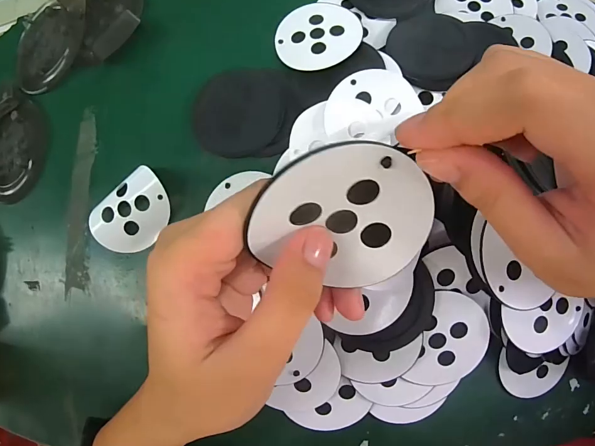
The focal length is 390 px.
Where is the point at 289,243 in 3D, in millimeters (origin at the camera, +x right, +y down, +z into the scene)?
(-2, 7, 125)

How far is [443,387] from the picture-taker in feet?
0.73

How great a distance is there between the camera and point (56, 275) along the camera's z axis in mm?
250

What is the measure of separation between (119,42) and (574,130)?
29.1 cm

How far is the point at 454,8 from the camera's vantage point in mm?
244

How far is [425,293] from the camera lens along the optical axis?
20.0 centimetres

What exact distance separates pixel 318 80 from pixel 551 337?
0.23 m

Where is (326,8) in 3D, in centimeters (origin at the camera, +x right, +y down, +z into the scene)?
(1.9, -15.6, 25.1)

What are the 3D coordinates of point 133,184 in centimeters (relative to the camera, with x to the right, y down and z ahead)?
(-10.7, -2.3, 23.5)

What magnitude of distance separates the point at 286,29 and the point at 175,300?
0.22 metres

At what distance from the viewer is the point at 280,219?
0.12 metres

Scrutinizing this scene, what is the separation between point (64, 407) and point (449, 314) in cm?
29.1

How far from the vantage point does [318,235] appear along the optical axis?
0.13 metres

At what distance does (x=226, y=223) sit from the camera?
11.6 centimetres

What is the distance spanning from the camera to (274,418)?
0.764 ft

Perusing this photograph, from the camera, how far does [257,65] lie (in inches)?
10.02
